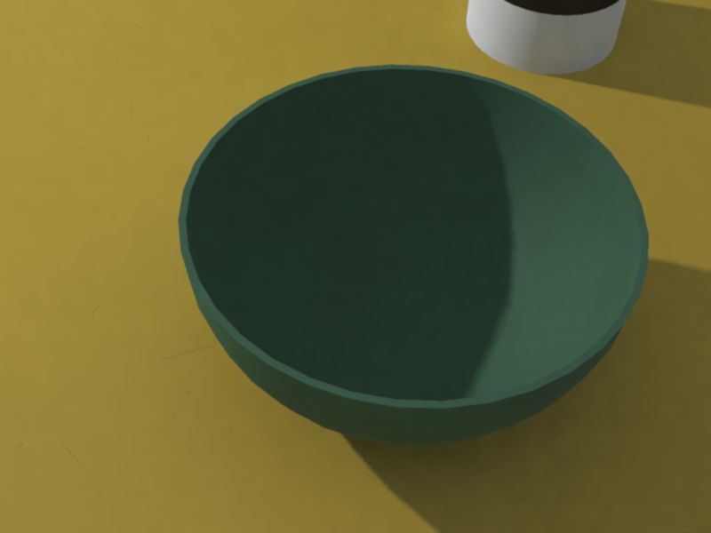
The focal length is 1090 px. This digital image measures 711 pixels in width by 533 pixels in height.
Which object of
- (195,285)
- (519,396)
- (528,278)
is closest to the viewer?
(519,396)

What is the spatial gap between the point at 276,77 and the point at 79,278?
17.1cm

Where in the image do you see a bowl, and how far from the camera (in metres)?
(411,250), 0.514 metres

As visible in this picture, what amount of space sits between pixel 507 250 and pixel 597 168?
0.062 meters

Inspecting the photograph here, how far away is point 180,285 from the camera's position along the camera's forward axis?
19.84 inches

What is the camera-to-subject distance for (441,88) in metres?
0.492

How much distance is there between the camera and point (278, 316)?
0.479 metres

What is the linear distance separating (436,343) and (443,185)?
0.258 feet

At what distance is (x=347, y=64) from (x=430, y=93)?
5.11 inches

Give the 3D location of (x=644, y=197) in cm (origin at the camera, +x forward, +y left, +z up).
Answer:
(55.2, -14.6, 3.5)

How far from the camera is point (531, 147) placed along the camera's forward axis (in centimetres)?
48.9

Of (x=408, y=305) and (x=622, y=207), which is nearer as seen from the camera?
(x=622, y=207)

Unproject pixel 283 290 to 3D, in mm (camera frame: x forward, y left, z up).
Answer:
(489, 32, -11)

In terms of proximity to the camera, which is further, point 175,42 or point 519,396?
point 175,42

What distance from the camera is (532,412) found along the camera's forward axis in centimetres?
39.9

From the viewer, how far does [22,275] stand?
50.4 centimetres

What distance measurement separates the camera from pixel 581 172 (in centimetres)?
47.2

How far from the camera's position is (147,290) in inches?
19.73
